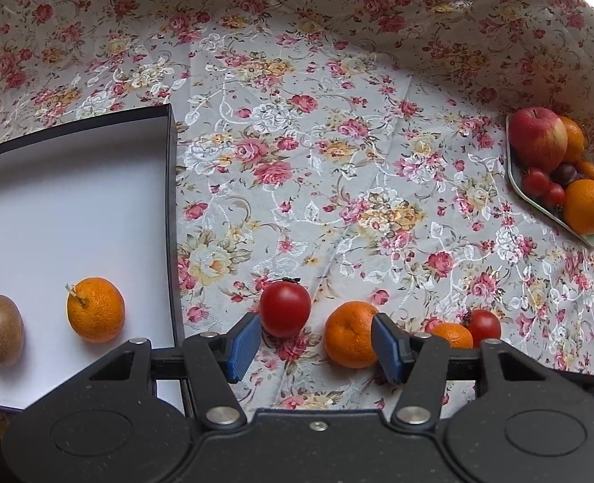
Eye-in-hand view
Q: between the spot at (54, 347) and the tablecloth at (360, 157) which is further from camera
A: the tablecloth at (360, 157)
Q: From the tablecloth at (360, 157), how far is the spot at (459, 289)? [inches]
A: approximately 5.5 in
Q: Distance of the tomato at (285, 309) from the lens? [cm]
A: approximately 19.2 cm
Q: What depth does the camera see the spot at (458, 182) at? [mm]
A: approximately 281 mm
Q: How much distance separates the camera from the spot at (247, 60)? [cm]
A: approximately 29.8 cm
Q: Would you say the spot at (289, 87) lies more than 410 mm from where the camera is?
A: no
